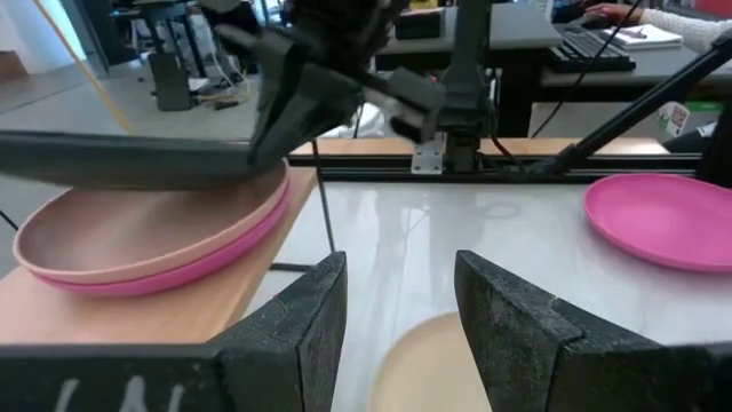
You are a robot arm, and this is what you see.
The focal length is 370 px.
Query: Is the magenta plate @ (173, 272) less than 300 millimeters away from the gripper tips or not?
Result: yes
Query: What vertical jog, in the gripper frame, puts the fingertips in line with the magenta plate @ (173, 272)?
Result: down 60 millimeters
